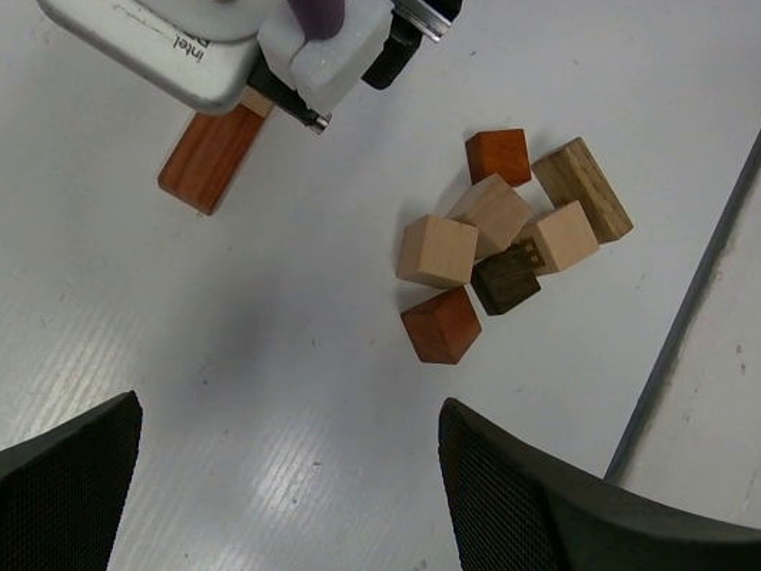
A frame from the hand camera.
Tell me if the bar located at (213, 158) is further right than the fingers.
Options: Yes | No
No

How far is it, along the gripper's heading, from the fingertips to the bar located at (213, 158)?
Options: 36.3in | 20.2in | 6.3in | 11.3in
6.3in

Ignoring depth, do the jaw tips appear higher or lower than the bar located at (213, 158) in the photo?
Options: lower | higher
lower

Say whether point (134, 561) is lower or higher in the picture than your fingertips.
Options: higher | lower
lower

